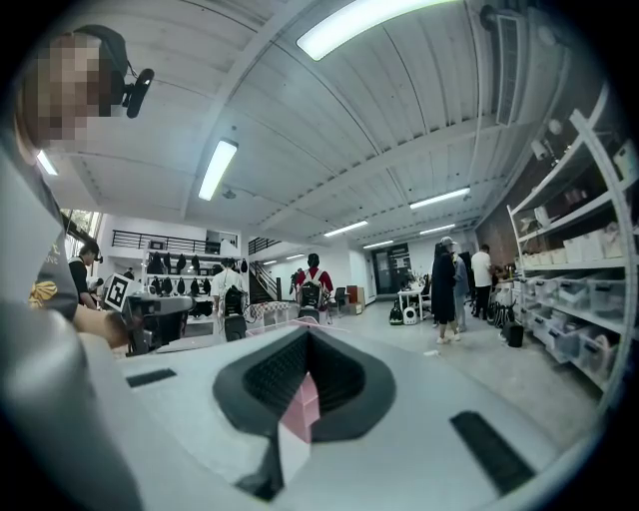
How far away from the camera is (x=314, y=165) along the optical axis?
80.71 inches

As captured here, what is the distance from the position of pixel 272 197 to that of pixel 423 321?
4.431 metres

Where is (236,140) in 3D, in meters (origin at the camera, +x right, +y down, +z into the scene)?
(-0.928, -1.383, 1.430)

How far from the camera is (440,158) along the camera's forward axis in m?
1.744

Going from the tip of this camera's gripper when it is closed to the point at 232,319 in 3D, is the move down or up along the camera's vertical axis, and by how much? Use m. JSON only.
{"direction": "down", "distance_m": 0.782}

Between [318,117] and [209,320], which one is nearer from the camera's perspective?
[318,117]

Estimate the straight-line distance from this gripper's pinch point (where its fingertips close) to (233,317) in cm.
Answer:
208.5

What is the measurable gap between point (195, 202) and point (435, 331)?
5409 millimetres

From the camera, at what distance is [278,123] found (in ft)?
4.329

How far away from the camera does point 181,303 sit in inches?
8.96

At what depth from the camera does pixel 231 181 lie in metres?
2.145

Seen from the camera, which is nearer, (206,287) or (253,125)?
(253,125)

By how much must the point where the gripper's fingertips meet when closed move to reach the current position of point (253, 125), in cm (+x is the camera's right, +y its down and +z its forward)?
(-65.9, -148.8, 118.1)

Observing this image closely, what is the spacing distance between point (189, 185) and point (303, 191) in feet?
6.256

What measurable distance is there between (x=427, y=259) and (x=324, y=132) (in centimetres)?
577.6

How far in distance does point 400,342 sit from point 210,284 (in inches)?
143.68

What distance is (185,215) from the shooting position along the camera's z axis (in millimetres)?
2516

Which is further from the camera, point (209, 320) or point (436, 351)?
point (209, 320)

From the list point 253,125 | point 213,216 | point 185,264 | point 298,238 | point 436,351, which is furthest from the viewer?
point 298,238

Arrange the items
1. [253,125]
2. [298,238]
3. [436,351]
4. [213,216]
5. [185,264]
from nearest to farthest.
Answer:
[253,125]
[436,351]
[185,264]
[213,216]
[298,238]

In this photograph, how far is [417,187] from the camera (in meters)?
2.605

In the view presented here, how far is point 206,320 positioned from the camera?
228.8 centimetres

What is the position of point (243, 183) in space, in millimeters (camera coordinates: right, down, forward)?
(-1179, -1213, 2251)

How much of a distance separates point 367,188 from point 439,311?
2503mm

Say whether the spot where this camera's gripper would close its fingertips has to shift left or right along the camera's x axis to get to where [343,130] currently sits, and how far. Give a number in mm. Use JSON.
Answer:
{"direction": "right", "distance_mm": 365}

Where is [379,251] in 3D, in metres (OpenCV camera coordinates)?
(2.708, -0.187, 5.886)

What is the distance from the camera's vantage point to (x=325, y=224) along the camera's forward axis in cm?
439.5
